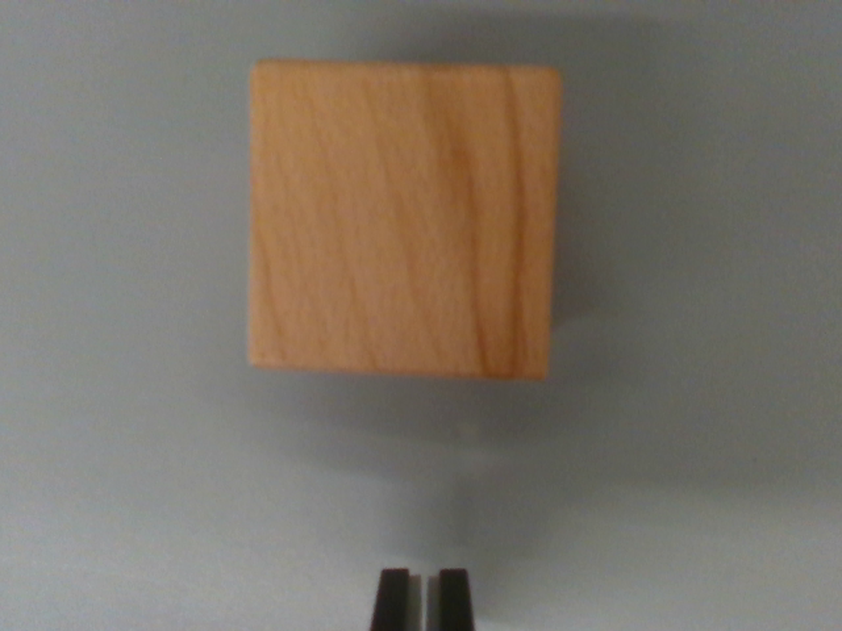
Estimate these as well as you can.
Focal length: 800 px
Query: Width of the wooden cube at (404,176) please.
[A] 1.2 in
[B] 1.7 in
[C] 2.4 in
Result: [B] 1.7 in
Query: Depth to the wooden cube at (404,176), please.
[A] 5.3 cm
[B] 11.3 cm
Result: [B] 11.3 cm
